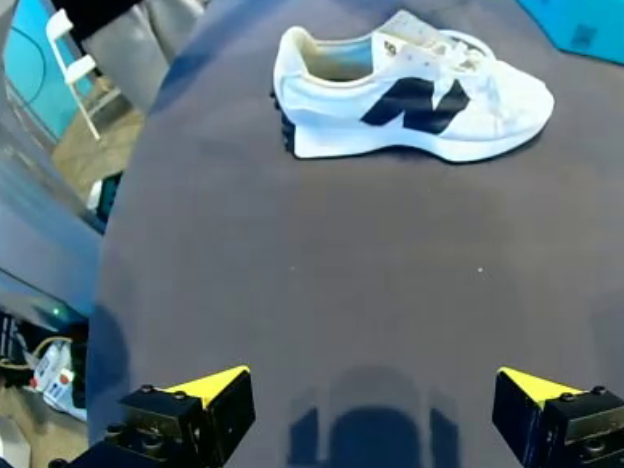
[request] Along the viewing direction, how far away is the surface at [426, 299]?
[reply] ~10.1 in
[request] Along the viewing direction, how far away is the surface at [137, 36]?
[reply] ~31.3 in
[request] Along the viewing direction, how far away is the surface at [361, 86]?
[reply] ~10.3 in
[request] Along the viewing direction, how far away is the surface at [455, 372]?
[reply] ~8.9 in
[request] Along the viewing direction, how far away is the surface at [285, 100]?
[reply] ~11.3 in
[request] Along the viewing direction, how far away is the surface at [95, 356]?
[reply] ~11.4 in
